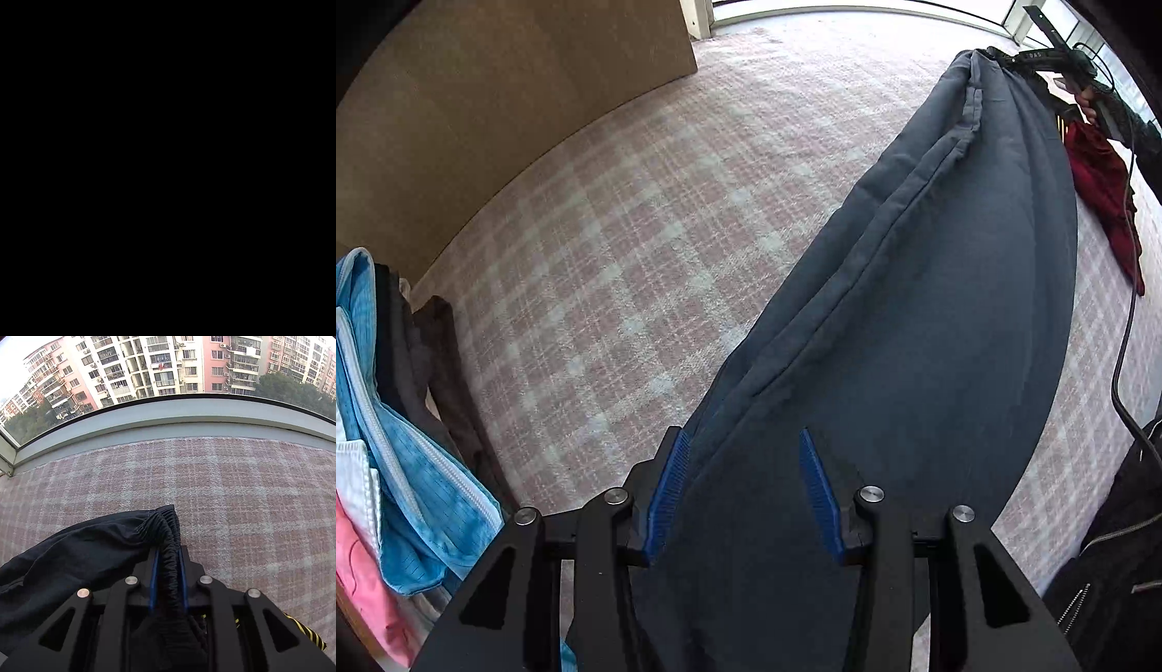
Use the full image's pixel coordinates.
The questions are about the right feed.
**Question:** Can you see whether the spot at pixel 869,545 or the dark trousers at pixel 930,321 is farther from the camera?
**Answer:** The dark trousers at pixel 930,321 lies farther out.

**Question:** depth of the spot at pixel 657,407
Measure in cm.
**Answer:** 20.3 cm, roughly.

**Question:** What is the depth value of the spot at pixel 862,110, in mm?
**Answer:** I'd estimate 229 mm.

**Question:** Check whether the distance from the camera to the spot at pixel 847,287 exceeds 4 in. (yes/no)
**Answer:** yes

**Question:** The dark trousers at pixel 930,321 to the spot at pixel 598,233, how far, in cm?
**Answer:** Just about 25.0 cm.

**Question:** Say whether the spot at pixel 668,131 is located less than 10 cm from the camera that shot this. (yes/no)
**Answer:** no

